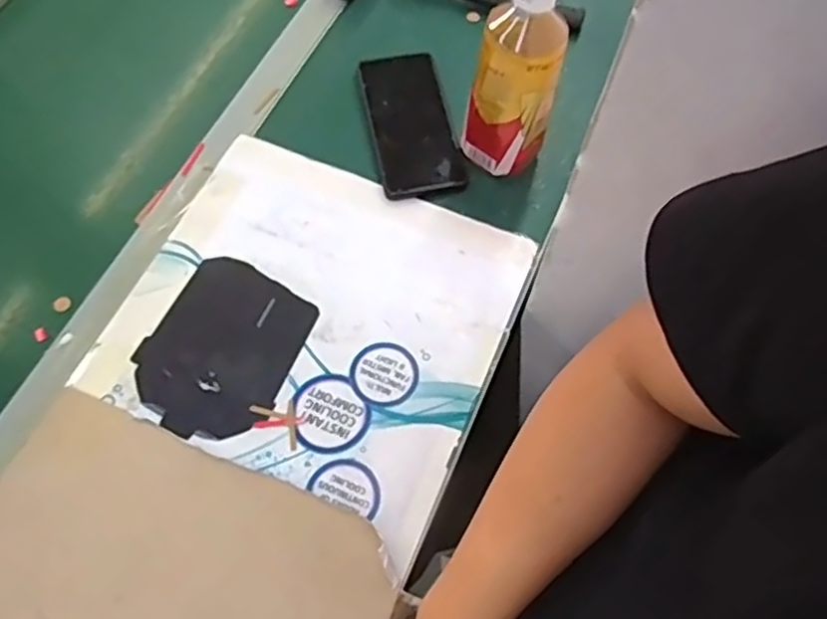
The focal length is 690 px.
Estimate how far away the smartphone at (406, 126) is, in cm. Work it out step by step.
Edges: (396, 56), (427, 194)
True size across the view ≈ 13.6 cm
Size in the image = √((427 - 396)² + (194 - 56)²) = 141 px
Depth = focal length · true size / size in the image = 690 · 13.6 / 141 = 66.6 cm
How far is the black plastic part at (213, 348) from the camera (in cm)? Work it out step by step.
Edges: (268, 277), (170, 432)
True size across the view ≈ 15.2 cm
Size in the image = √((268 - 170)² + (432 - 277)²) = 183 px
Depth = focal length · true size / size in the image = 690 · 15.2 / 183 = 57.3 cm
